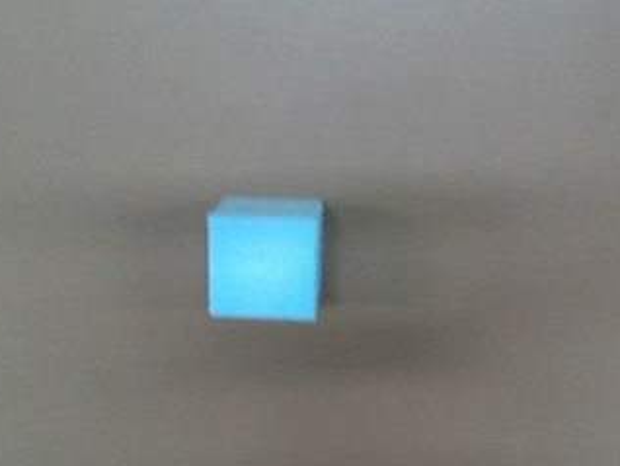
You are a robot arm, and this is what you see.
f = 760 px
### What's the distance to the blue block near (x=264, y=258) from the camera position?
42.4 cm.

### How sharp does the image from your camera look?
The image looks rather soft and slightly blurry, with little fine detail.

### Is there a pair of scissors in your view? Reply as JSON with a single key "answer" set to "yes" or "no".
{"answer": "no"}

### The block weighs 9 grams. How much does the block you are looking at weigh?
9 grams

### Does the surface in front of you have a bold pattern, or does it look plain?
The surface looks plain, with no bold pattern.

